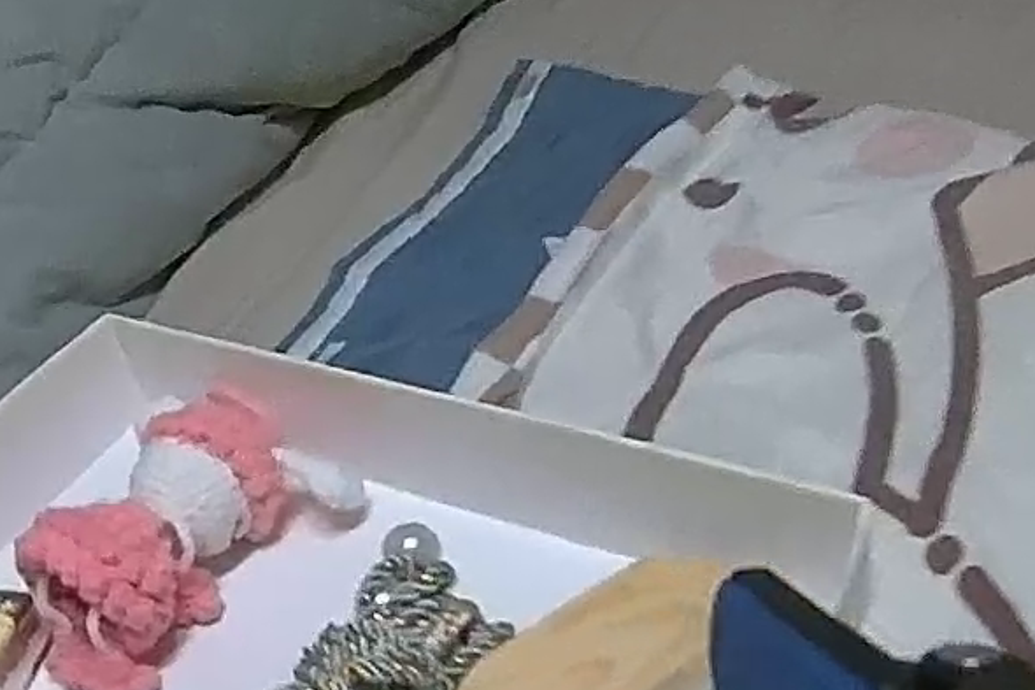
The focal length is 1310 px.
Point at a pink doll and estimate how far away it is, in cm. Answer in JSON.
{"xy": [116, 578], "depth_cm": 39.2}
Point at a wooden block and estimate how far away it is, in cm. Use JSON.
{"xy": [604, 673], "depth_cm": 35.0}
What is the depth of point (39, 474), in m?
0.501
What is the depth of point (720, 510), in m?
0.379
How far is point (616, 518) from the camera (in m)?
0.407
